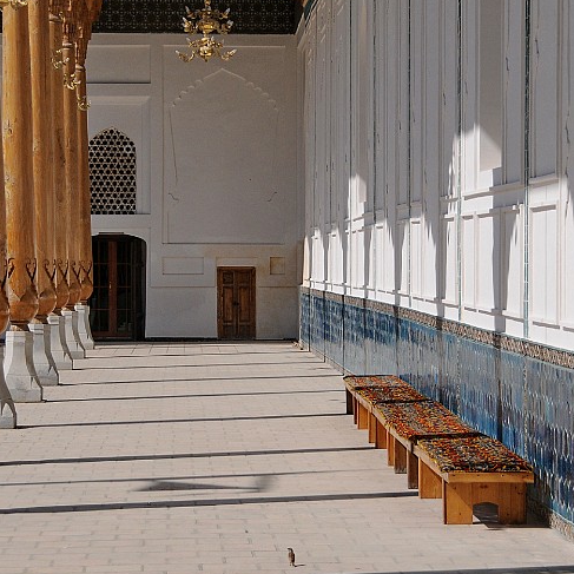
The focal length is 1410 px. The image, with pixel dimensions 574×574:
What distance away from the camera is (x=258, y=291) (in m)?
28.6

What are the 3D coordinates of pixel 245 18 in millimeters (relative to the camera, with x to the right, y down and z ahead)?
(-822, -5352, 28088)

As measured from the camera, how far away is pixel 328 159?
21649 mm

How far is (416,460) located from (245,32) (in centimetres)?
2012

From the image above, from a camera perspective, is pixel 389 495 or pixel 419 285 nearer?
pixel 389 495

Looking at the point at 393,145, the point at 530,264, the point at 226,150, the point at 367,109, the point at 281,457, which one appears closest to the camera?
the point at 530,264

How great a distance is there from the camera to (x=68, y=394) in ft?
52.6

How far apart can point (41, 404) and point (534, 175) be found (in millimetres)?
7975

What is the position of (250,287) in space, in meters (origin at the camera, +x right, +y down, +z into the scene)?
(-0.74, 0.00, 28.66)

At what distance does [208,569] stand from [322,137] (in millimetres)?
16572

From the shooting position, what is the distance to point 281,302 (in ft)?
93.9

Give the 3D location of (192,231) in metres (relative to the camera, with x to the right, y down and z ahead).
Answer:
(-1.90, -1.12, 28.36)

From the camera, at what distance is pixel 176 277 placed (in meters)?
28.3

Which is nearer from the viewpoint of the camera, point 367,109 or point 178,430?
point 178,430

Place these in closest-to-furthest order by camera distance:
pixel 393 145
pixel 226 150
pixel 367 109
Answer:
pixel 393 145, pixel 367 109, pixel 226 150

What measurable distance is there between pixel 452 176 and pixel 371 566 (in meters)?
4.73

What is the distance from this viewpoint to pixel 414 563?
6.60 m

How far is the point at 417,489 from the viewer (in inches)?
352

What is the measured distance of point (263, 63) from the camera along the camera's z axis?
28244 millimetres

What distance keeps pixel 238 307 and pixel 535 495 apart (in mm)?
20955

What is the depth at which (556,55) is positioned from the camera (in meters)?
7.60

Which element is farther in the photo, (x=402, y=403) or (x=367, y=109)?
(x=367, y=109)

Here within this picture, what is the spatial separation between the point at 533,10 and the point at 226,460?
4.06 m
